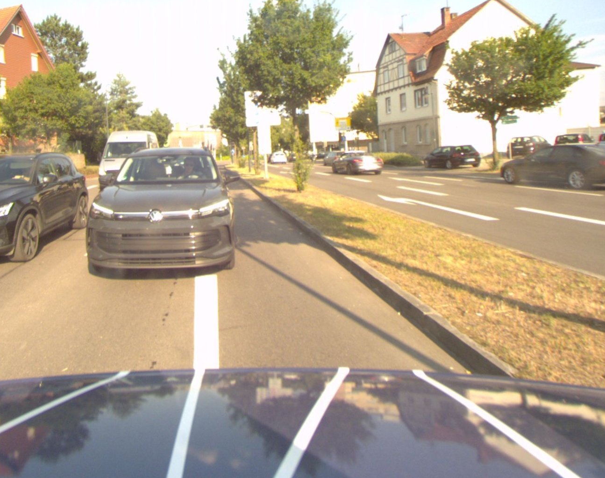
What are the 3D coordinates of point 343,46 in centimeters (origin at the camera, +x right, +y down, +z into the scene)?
(122, -577, 1265)

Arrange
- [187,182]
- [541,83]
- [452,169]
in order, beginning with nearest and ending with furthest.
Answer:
[187,182] → [541,83] → [452,169]

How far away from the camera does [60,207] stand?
688 cm

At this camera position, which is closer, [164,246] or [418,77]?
[164,246]

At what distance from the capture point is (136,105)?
46.8 meters

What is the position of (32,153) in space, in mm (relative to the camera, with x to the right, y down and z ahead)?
(-21025, -6271, 29001)

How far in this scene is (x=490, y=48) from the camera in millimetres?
22217

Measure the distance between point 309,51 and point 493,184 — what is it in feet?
34.9

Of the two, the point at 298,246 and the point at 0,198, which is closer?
the point at 0,198

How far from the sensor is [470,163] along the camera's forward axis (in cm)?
2770

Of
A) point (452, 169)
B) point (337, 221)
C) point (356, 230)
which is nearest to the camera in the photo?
point (356, 230)

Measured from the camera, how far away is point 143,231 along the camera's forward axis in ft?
14.8

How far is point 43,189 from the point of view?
6125mm

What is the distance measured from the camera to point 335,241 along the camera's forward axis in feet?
24.4

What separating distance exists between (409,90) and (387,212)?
30.6 metres

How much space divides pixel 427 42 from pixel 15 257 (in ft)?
135

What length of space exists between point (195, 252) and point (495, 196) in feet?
40.9

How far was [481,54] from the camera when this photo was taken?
24054 millimetres

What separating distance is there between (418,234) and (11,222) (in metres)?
6.51

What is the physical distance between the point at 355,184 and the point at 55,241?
46.4 ft

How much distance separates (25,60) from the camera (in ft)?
99.7

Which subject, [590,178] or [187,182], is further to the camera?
[590,178]

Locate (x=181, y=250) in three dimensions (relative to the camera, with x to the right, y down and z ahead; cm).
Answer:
(-139, 15, 477)
